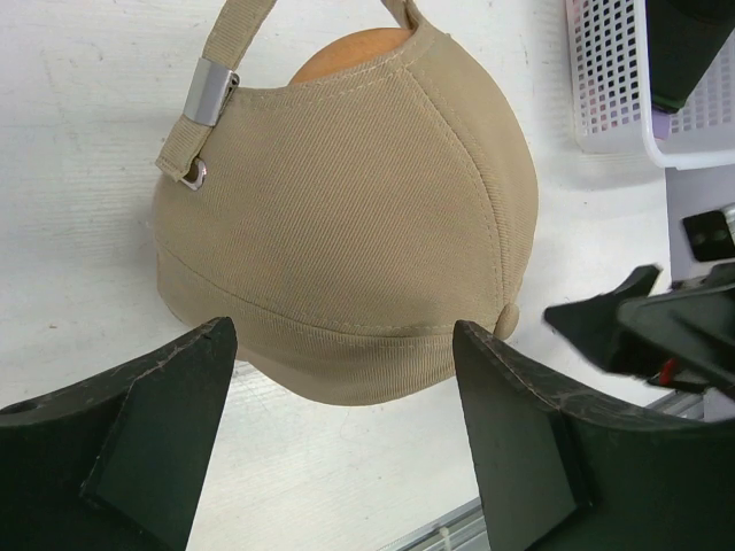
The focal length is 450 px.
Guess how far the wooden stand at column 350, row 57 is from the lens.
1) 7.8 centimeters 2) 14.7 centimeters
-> 2) 14.7 centimeters
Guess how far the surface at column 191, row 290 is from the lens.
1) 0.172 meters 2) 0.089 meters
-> 1) 0.172 meters
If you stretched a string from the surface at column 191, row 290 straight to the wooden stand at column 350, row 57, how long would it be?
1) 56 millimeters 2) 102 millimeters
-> 2) 102 millimeters
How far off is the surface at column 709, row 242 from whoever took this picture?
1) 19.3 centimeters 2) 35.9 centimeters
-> 2) 35.9 centimeters
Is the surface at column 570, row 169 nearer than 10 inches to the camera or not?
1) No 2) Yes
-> 1) No
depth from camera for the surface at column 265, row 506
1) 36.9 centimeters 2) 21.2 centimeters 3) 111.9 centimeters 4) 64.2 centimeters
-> 1) 36.9 centimeters
